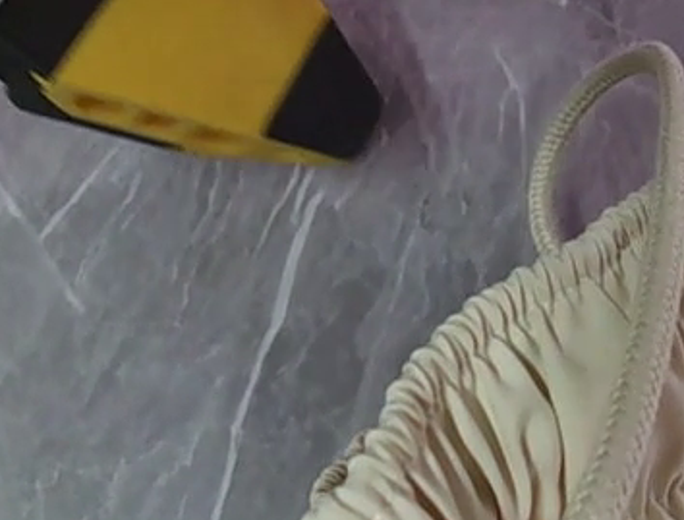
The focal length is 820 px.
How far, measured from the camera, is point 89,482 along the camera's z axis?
16.0 centimetres

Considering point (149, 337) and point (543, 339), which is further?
point (149, 337)

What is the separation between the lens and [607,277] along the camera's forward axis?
102mm

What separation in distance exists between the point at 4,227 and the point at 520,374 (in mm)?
131

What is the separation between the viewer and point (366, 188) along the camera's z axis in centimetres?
18.8

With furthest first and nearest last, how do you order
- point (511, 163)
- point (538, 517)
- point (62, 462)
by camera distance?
1. point (511, 163)
2. point (62, 462)
3. point (538, 517)

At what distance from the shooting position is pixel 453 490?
8.8cm

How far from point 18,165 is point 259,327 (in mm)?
71

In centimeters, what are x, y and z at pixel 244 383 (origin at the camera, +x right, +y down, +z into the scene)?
(-2.1, 2.6, 17.0)

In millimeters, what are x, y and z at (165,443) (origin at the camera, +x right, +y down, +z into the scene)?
(-37, 38, 164)

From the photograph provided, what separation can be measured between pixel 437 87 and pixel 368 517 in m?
0.139

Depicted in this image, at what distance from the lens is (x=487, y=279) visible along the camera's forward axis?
0.597 ft

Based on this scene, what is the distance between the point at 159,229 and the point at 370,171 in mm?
51

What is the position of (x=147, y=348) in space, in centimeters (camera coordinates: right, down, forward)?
(-4.2, 1.9, 17.1)

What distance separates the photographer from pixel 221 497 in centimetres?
16.1

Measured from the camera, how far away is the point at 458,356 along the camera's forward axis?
0.097 metres

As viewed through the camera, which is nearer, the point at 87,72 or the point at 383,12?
the point at 87,72

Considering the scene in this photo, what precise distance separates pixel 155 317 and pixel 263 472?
4.0cm

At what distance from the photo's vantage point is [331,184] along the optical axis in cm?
18.8

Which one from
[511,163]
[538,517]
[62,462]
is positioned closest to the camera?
[538,517]

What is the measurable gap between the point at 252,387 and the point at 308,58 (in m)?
0.068

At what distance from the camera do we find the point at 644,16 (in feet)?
0.705

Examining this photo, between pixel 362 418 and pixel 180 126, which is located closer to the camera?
pixel 180 126
